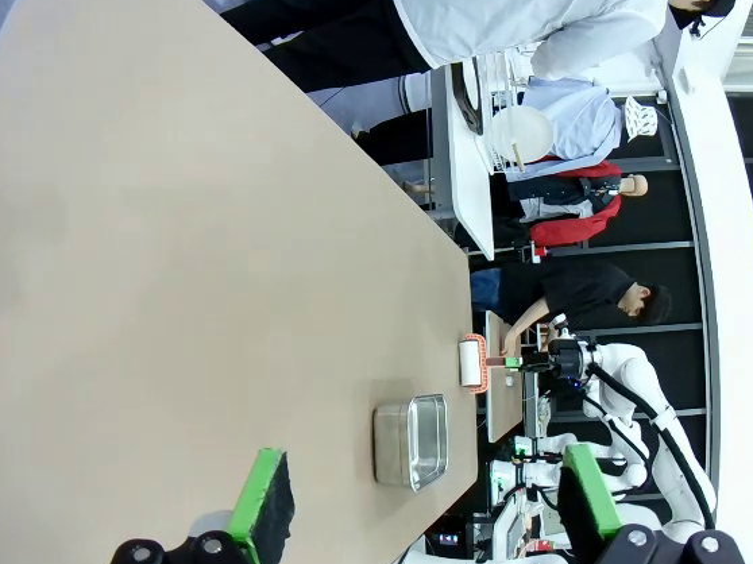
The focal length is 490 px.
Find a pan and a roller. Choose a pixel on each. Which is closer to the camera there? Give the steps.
Pan: at (410, 443), depth: about 60.4 cm
Roller: at (471, 364), depth: about 111.8 cm
Comparison: 60.4 < 111.8
Closer: pan
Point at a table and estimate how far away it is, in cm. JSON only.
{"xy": [166, 261], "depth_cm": 31.8}
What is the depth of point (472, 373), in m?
1.116
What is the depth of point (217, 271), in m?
0.372
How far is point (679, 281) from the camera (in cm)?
437.5
